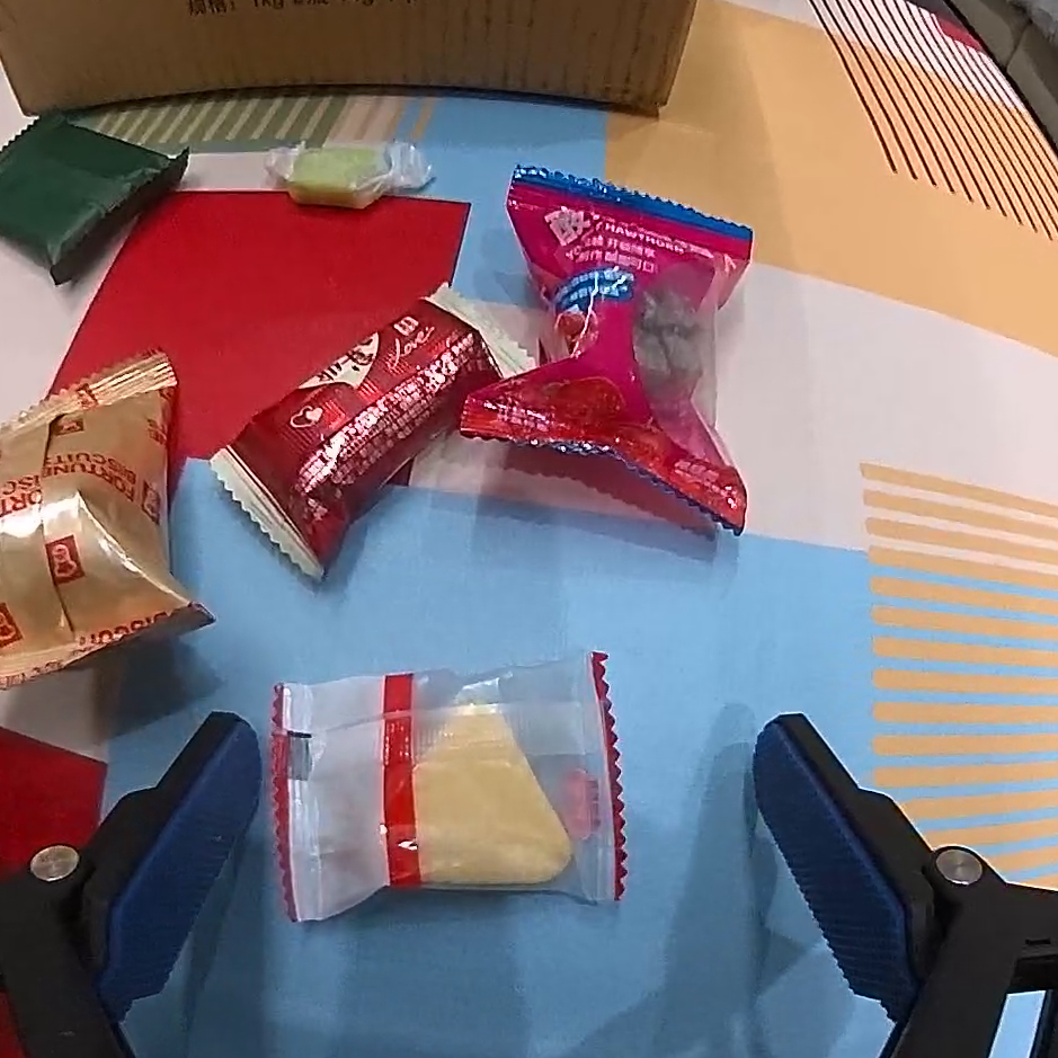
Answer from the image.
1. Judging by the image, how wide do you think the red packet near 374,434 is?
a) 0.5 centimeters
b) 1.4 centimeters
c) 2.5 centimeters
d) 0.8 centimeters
c
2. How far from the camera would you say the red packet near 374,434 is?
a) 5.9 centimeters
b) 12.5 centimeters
b
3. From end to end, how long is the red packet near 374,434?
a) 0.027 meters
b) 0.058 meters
b
